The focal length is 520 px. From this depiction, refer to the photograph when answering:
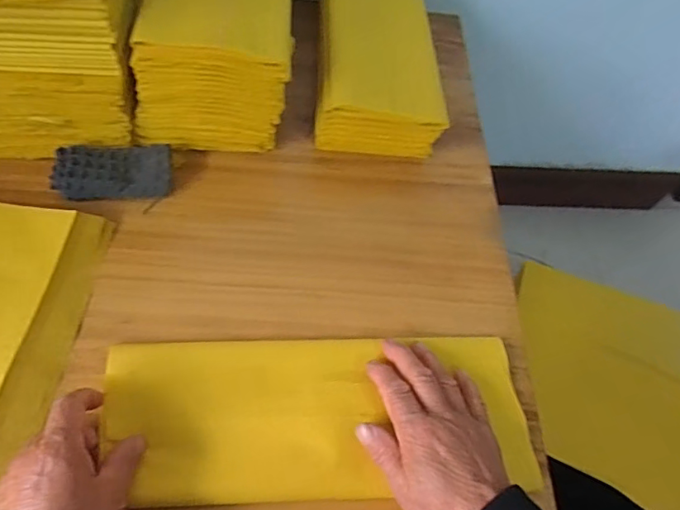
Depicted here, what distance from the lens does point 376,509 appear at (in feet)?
1.21

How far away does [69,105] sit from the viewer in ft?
1.51

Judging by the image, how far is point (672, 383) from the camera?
812 mm

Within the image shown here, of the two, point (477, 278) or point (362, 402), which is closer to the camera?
point (362, 402)

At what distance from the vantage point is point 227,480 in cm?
36.0

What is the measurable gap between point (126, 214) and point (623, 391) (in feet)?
2.57

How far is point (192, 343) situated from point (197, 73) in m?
0.23

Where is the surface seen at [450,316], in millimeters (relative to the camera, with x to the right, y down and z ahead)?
(95, 54, 462)

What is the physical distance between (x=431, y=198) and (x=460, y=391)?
8.32 inches

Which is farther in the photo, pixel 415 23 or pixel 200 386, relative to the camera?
pixel 415 23

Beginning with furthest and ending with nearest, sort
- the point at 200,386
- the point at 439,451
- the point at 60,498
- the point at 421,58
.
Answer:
the point at 421,58
the point at 200,386
the point at 439,451
the point at 60,498

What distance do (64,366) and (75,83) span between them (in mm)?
246

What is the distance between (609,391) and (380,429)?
64.0 cm

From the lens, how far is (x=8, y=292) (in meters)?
0.40

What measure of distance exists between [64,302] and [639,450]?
0.84m

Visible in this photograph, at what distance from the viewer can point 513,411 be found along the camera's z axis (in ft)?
1.37

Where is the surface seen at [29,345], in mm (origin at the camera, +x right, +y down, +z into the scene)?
(-240, 70, 382)

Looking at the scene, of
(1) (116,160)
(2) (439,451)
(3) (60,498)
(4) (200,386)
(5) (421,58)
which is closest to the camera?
(3) (60,498)

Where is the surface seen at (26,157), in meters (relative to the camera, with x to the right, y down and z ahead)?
(-0.312, -0.097, 0.494)

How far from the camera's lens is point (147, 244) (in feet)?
1.53

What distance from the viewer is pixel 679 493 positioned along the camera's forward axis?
0.78 m

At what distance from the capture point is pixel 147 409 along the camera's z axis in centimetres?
37.4

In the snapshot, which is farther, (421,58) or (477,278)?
(421,58)
